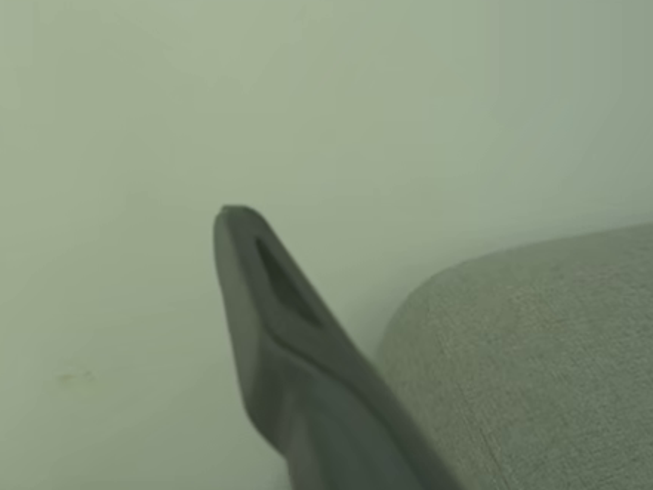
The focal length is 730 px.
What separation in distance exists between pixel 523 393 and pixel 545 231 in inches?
8.39

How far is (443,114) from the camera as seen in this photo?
531mm

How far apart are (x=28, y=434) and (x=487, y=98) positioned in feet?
1.56

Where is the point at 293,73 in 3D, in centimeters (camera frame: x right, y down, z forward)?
(-2.2, -11.8, 50.6)

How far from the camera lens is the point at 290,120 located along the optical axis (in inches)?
20.52

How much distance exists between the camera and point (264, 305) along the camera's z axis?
0.297 ft

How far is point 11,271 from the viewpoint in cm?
55.5

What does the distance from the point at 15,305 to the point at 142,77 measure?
0.23 m

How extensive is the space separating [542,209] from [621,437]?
246 mm

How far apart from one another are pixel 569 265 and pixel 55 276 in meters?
0.36

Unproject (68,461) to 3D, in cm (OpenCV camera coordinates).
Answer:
(-23.4, 20.5, 65.0)

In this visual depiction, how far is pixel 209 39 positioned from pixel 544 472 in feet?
1.05

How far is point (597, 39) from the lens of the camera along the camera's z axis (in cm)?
51.8

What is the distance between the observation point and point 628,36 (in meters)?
0.52

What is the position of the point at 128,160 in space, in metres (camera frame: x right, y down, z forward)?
(-0.143, -0.063, 0.521)

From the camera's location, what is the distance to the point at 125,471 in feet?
2.17

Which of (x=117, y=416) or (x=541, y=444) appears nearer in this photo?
(x=541, y=444)

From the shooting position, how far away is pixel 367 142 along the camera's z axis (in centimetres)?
53.5

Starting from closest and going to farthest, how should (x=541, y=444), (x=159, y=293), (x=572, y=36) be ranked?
1. (x=541, y=444)
2. (x=572, y=36)
3. (x=159, y=293)

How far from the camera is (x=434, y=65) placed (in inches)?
20.24

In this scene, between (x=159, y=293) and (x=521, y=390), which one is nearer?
(x=521, y=390)

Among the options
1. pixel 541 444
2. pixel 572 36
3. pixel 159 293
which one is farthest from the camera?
pixel 159 293

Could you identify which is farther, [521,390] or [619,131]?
[619,131]
